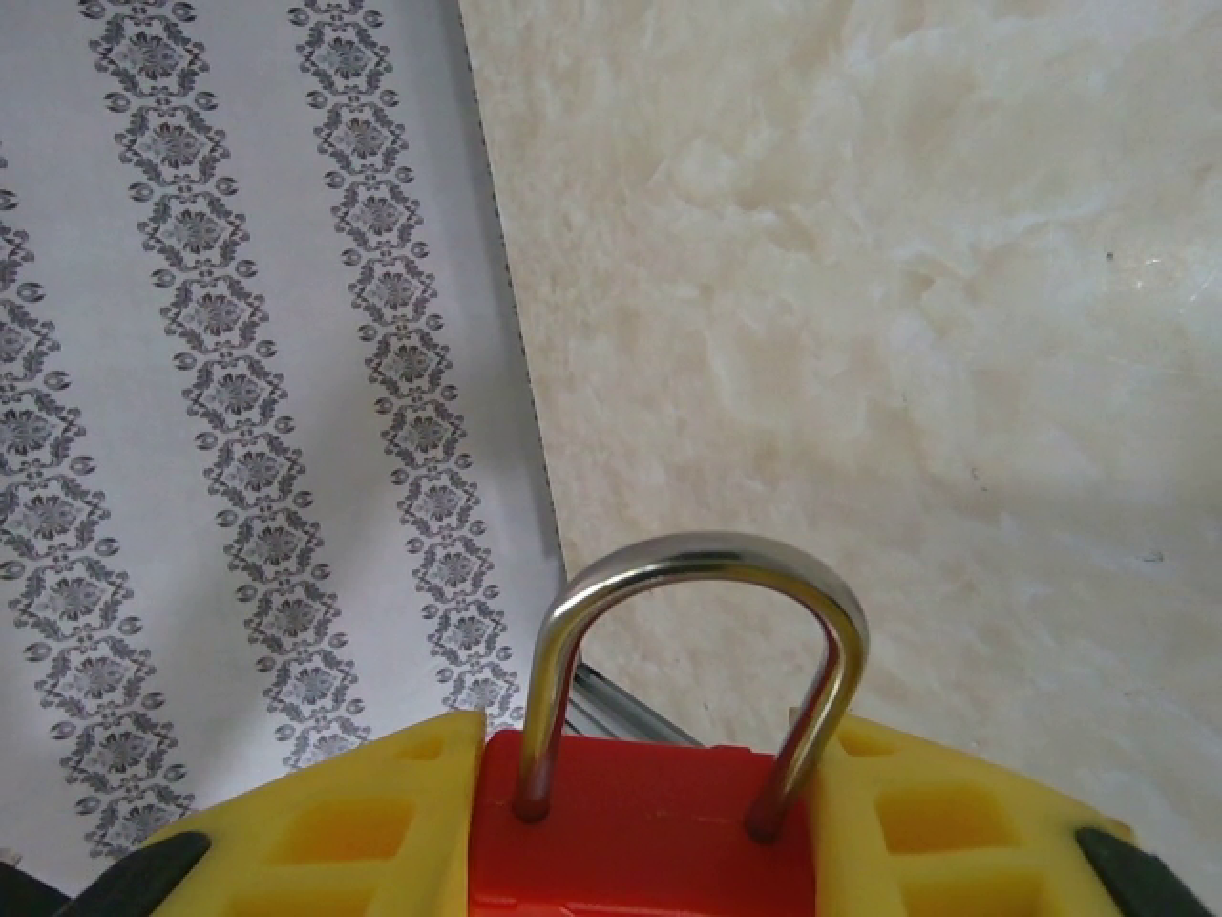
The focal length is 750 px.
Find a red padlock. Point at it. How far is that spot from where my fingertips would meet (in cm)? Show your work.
Where the fingertips would meet: pixel (616, 750), depth ≈ 9.3 cm
Red padlock: pixel (587, 826), depth ≈ 8.2 cm
Ahead = object depth − fingertip depth = 8.2 − 9.3 = -1.1 cm
Right of the fingertips ≈ -0.3 cm
Down from the fingertips ≈ 0.4 cm
Straight-line distance = √(ahead² + right² + down²) = √((-1.1)² + (-0.3)² + 0.4²) = 1.2 cm
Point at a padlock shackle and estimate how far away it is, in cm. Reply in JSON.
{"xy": [697, 554], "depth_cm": 6.8}
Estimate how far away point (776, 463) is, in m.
0.344
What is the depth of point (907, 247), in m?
0.255
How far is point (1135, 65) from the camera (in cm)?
18.5
